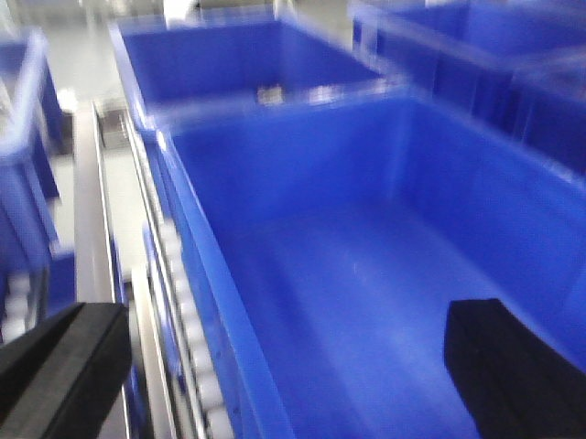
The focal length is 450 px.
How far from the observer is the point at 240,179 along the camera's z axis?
0.543 metres

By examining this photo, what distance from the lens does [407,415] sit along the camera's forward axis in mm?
386

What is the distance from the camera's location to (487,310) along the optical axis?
0.105 meters

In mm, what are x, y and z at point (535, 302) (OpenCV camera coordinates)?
(253, 103, 452)

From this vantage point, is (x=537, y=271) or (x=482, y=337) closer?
(x=482, y=337)

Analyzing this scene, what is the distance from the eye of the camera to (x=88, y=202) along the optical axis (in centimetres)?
65.1

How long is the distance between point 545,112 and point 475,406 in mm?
608

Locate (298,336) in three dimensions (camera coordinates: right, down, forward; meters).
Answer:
(0.018, 0.139, 0.455)

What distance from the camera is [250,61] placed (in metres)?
0.979

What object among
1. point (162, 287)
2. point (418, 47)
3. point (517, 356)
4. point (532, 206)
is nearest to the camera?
point (517, 356)

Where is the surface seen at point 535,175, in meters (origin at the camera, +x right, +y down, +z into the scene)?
(0.224, -0.021, 0.400)

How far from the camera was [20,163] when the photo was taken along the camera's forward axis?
450 mm

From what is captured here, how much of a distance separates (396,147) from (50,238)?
44.7cm

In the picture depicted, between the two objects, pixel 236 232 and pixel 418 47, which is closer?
pixel 236 232

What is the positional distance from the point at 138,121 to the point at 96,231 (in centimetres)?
18.9

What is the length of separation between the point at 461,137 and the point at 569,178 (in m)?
0.127

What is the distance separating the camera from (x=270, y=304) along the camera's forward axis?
0.487 m

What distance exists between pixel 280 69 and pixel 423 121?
1.664 feet

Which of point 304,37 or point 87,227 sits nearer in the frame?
point 87,227

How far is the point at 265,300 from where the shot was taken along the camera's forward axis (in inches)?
19.26

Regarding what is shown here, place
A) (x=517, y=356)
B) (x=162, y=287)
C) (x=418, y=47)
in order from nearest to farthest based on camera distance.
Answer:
(x=517, y=356), (x=162, y=287), (x=418, y=47)

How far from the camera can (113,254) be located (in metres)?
0.575

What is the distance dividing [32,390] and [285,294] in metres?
0.421
